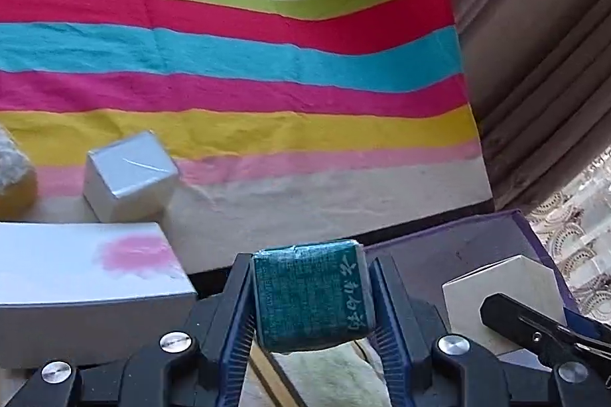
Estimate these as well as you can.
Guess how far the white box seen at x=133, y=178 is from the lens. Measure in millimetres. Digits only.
198
